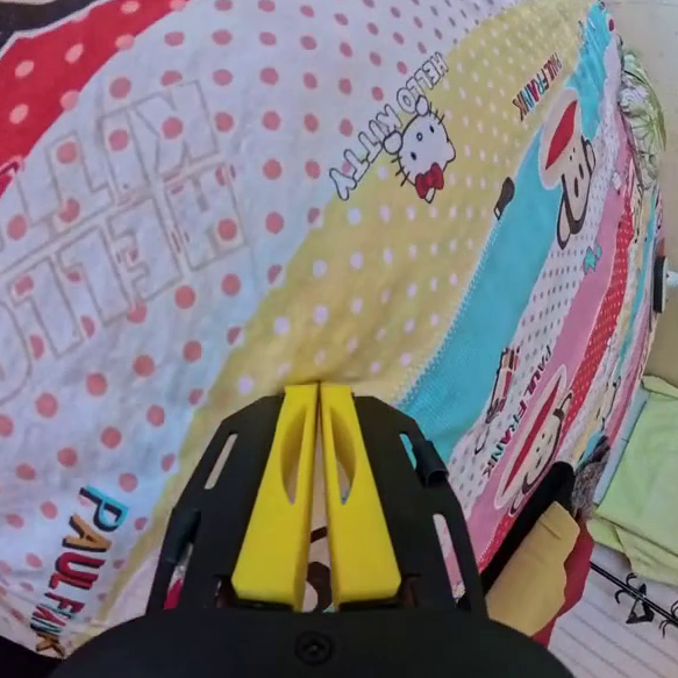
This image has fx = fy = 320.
Which one is more distant from the lens: point (x=101, y=391) or point (x=514, y=168)?
A) point (x=101, y=391)
B) point (x=514, y=168)
B) point (x=514, y=168)
Estimate depth: point (x=36, y=523).
A) 5.0 cm
B) 7.9 cm
B) 7.9 cm
what depth is point (x=120, y=527) at
A) 3.5 cm
B) 5.9 cm
C) 2.0 cm
D) 10.1 cm
D) 10.1 cm
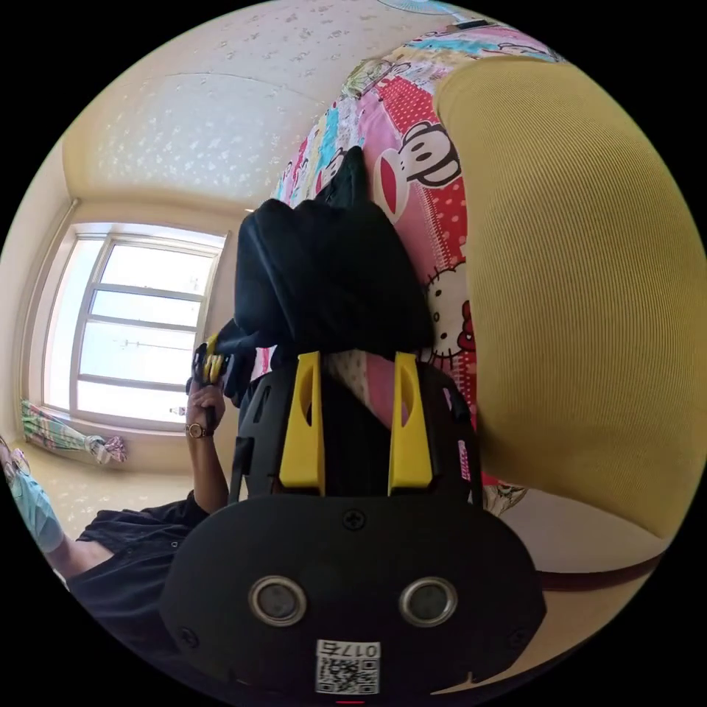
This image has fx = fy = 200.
Which one is more distant from the lens: point (x=370, y=537) or point (x=367, y=403)?
A) point (x=367, y=403)
B) point (x=370, y=537)
A) point (x=367, y=403)
Estimate depth: point (x=213, y=205).
A) 72.9 cm
B) 40.1 cm
C) 132.3 cm
D) 240.3 cm
C) 132.3 cm
what depth is point (x=293, y=454) at
A) 6.6 cm
B) 3.7 cm
A) 6.6 cm
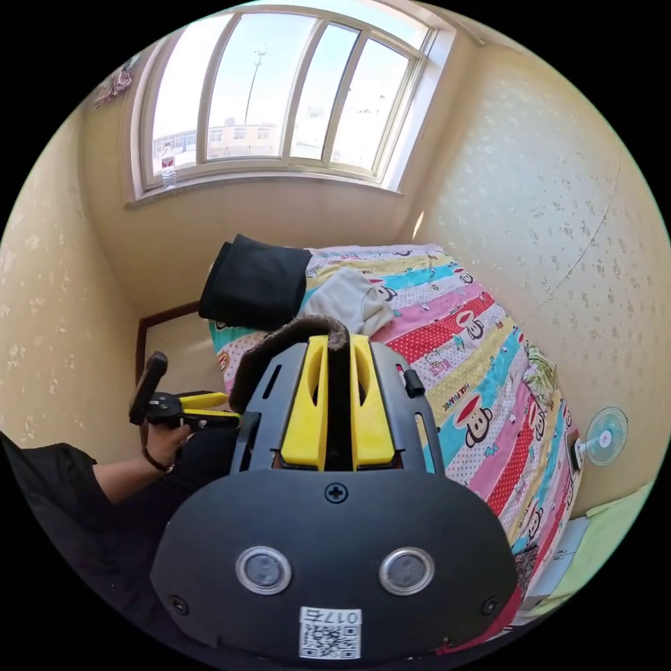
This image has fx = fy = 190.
Which one is more distant from the lens: point (x=184, y=298) or point (x=212, y=199)?
A) point (x=184, y=298)
B) point (x=212, y=199)
A) point (x=184, y=298)
Estimate depth: point (x=457, y=312).
A) 150.4 cm
B) 56.3 cm
C) 34.5 cm
D) 92.0 cm
D) 92.0 cm
what depth is point (x=385, y=444) at
A) 3.1 cm
B) 6.3 cm
B) 6.3 cm
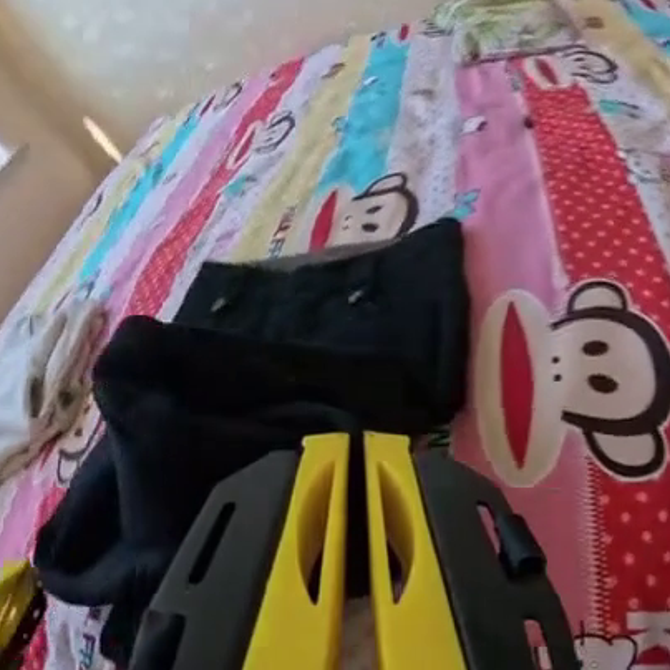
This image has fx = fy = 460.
Which one is more distant from the lens: point (x=35, y=216) or point (x=148, y=174)?
A) point (x=35, y=216)
B) point (x=148, y=174)
A) point (x=35, y=216)
Estimate depth: point (x=579, y=186).
A) 50.2 cm
B) 72.8 cm
A) 50.2 cm
what depth is point (x=80, y=443) at
A) 58.6 cm
B) 40.4 cm
A) 58.6 cm
